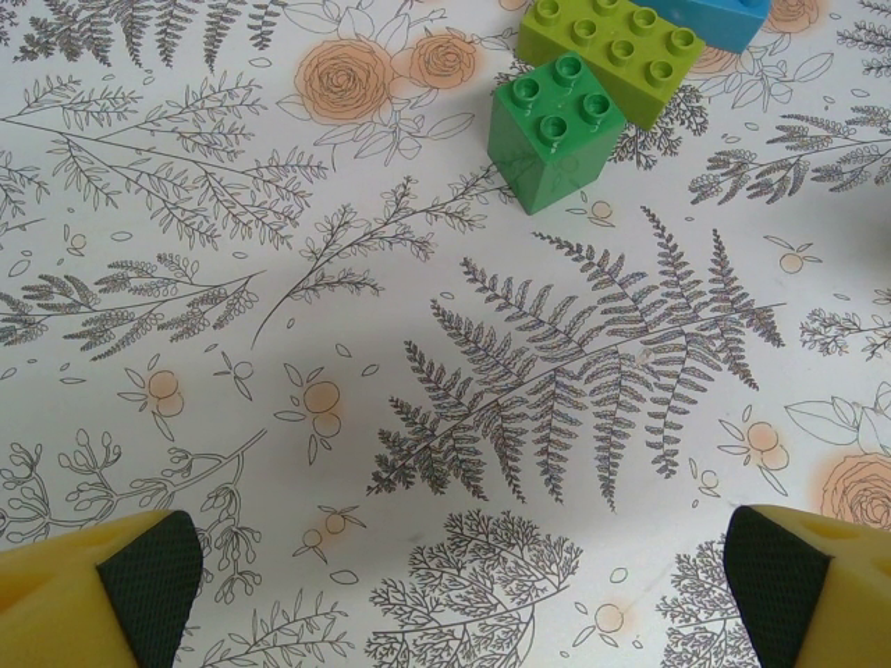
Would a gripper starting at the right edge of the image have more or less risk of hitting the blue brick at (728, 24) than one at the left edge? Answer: more
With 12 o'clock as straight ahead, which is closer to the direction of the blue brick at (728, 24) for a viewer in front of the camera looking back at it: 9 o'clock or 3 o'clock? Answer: 9 o'clock
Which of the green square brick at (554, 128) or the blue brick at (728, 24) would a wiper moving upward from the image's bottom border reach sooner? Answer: the green square brick
